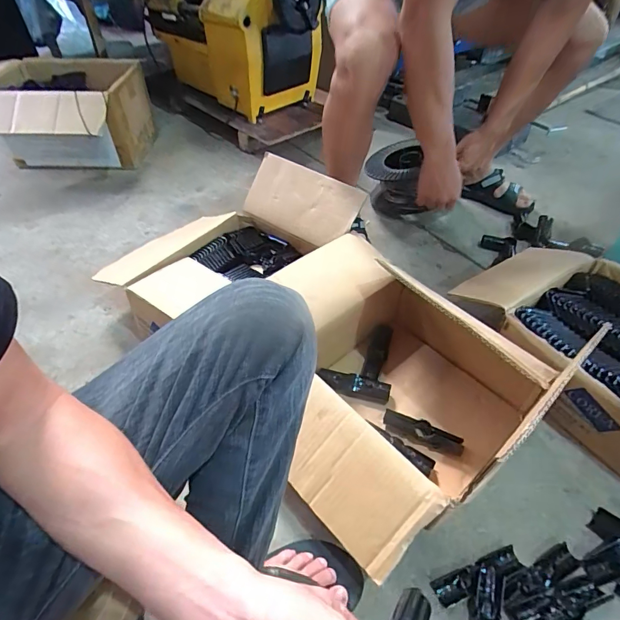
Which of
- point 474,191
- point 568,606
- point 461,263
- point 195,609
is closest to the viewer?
point 195,609

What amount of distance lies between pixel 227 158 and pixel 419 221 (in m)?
0.749

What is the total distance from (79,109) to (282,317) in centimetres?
121.2

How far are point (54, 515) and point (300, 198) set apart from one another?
2.414 ft

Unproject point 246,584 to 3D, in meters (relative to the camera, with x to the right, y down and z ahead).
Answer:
(-0.045, 0.194, 0.295)

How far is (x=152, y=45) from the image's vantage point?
5.667ft

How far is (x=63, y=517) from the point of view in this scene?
30.4cm

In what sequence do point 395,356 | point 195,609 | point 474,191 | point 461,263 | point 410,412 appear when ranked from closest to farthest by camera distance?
point 195,609 → point 410,412 → point 395,356 → point 461,263 → point 474,191

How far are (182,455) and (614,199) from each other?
4.074 ft

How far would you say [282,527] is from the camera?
611 millimetres

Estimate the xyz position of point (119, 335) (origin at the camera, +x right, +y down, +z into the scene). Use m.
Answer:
(-0.395, 0.053, 0.863)

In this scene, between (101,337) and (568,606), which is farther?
(101,337)

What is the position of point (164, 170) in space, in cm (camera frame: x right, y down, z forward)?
(-51.0, -48.9, 145.7)

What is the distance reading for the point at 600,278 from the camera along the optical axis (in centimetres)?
81.9

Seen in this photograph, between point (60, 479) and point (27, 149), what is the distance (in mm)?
1415

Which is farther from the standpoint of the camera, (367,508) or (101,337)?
(101,337)

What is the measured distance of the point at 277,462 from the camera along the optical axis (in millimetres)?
422

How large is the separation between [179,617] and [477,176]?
115.3 cm

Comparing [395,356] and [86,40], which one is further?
[86,40]

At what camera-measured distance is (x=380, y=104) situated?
1.647m

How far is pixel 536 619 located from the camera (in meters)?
0.529

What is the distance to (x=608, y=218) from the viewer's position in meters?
1.068

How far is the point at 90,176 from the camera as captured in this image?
1.347 m
